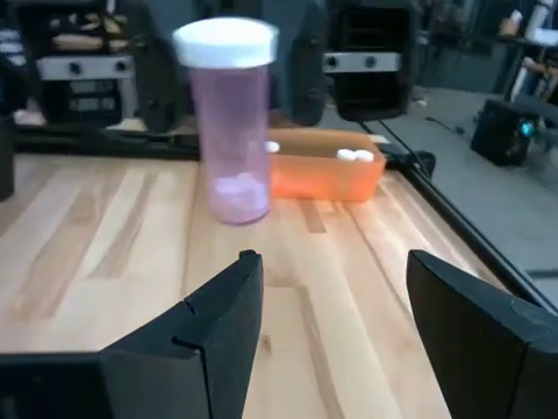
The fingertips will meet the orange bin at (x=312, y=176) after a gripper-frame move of 0.7 cm to the left, 8.8 cm down and 40.3 cm forward.
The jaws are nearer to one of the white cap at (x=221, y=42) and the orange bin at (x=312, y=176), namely the white cap.
